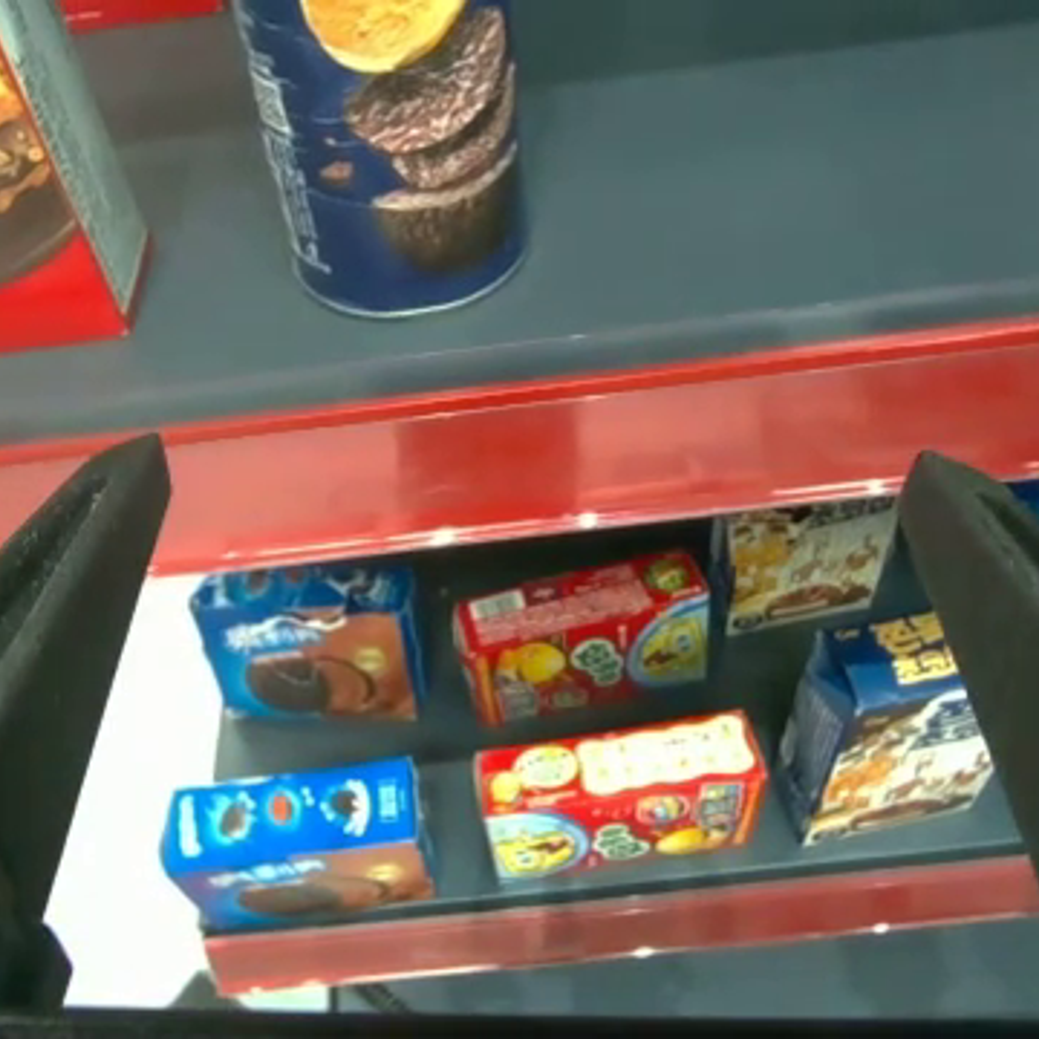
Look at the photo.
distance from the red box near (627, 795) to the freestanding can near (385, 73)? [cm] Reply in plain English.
The distance separating the red box near (627, 795) and the freestanding can near (385, 73) is roughly 34.3 cm.
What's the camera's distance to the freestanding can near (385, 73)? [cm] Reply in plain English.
The range from the camera to the freestanding can near (385, 73) is 17.9 cm.
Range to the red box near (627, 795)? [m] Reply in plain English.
The distance between the lens and the red box near (627, 795) is 0.435 m.
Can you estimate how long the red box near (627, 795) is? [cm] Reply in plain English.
The physical length of the red box near (627, 795) comes to roughly 13.0 cm.
